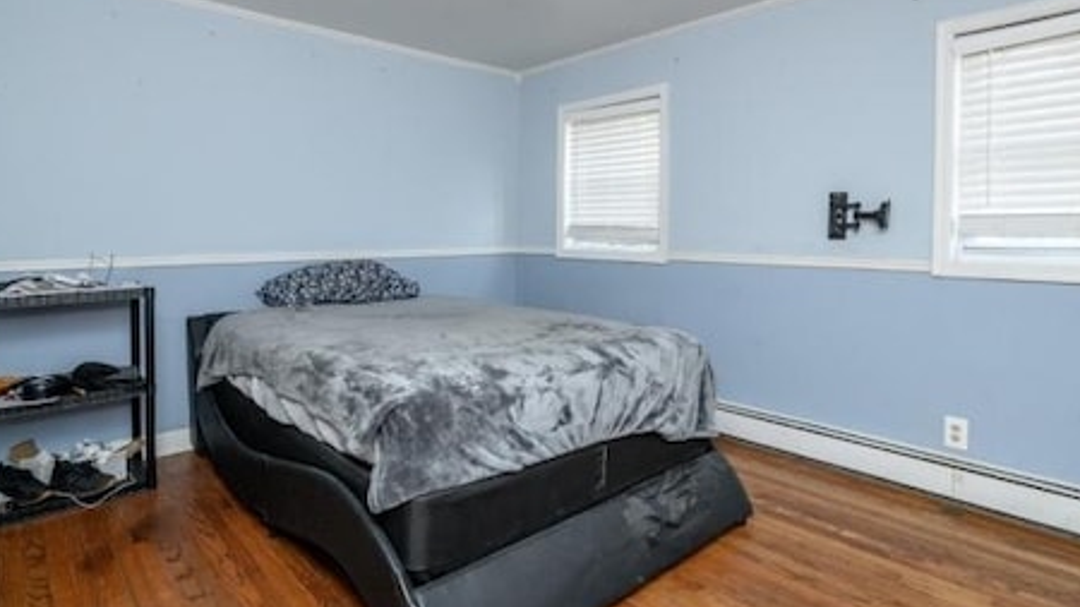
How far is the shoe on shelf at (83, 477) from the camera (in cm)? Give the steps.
Edges: (53, 466), (116, 486)
True size ≈ 27.5 cm
Size in the image = √((116 - 53)² + (486 - 466)²) = 66 px
Focal length ≈ 640 px
Depth = focal length × true size / size in the image = 640 × 27.5 / 66 = 266.7 cm
